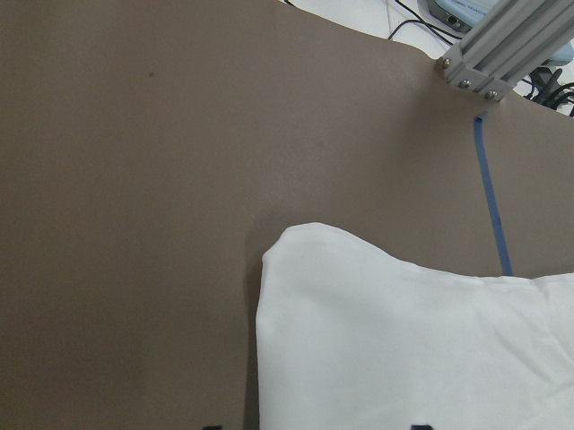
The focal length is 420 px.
<question>What is the distance between the camera and point (506, 350), in millimetres? Reply in plain English.</question>
<answer>Roughly 284mm.</answer>
<question>I'm trying to figure out if point (163, 199) or point (409, 191) is closer to the camera. Which? Reply in plain English.</question>
<answer>Pretty sure it's point (163, 199).</answer>
<question>how far away is point (237, 360) from the camera in this shot
Report lengths in millimetres. Reply in plain English.</question>
<answer>Approximately 212mm.</answer>
<question>From where this photo was taken, how far away is point (158, 227), in millimetres? Reply in plain English.</question>
<answer>Its depth is about 225mm.</answer>
<question>Which object lies further away from the lens, point (526, 14) or point (220, 334)? Reply in plain English.</question>
<answer>Point (526, 14).</answer>
<question>What's the as-the-crow-flies distance from point (220, 334) to point (158, 227), in millimetres? Reply in plain English.</question>
<answer>Around 66mm, point to point.</answer>
<question>Estimate the real-world distance between point (506, 350) and point (409, 191). Report lengths in millimetres. Reply in plain English.</question>
<answer>Somewhere around 128mm.</answer>
